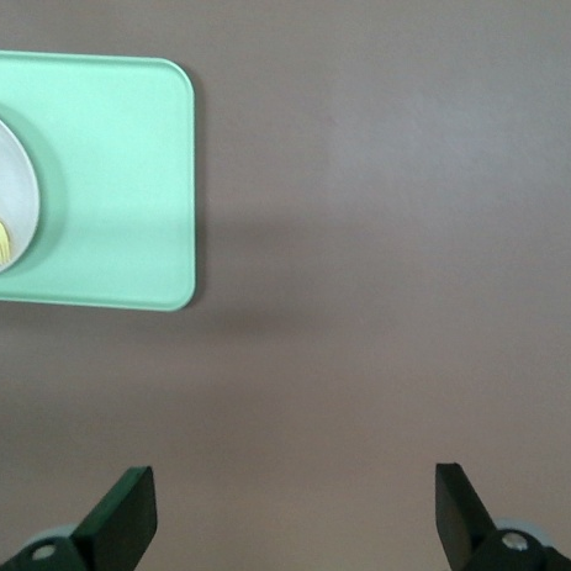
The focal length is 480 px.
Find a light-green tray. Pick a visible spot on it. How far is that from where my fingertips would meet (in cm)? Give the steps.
Where the fingertips would meet: pixel (296, 471), depth ≈ 16.4 cm
Light-green tray: pixel (104, 123), depth ≈ 50.6 cm
Ahead = object depth − fingertip depth = 50.6 − 16.4 = 34.2 cm
Right of the fingertips ≈ -22.8 cm
Down from the fingertips ≈ -24.6 cm
Distance = √(ahead² + right² + down²) = √(34.2² + (-22.8)² + (-24.6)²) = 47.9 cm
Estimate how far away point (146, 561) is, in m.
0.647
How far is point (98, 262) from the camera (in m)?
0.543
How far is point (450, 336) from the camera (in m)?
0.547
